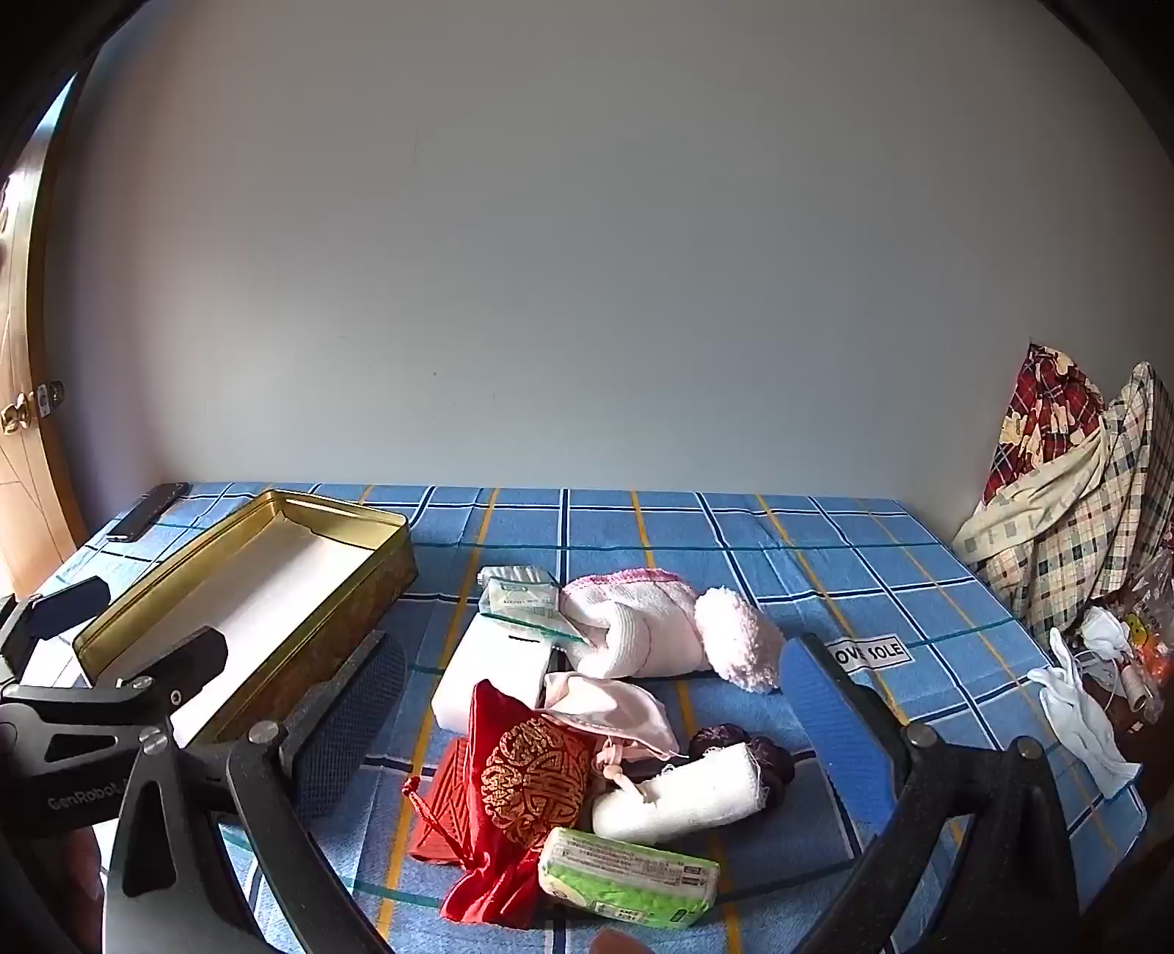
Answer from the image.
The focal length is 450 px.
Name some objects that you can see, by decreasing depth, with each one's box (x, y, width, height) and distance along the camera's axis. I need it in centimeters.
1. plaid cloth: [46, 484, 1099, 470]; 39.7 cm
2. white knit hat: [561, 568, 149, 110]; 26.0 cm
3. white box: [431, 614, 122, 121]; 25.1 cm
4. gold metal tin: [73, 490, 344, 253]; 23.6 cm
5. dark purple scrunchie: [688, 723, 107, 84]; 19.1 cm
6. red drawstring pouch: [403, 680, 191, 248]; 16.9 cm
7. white gauze roll: [592, 743, 175, 102]; 15.9 cm
8. green tissue pack: [538, 827, 182, 101]; 12.3 cm

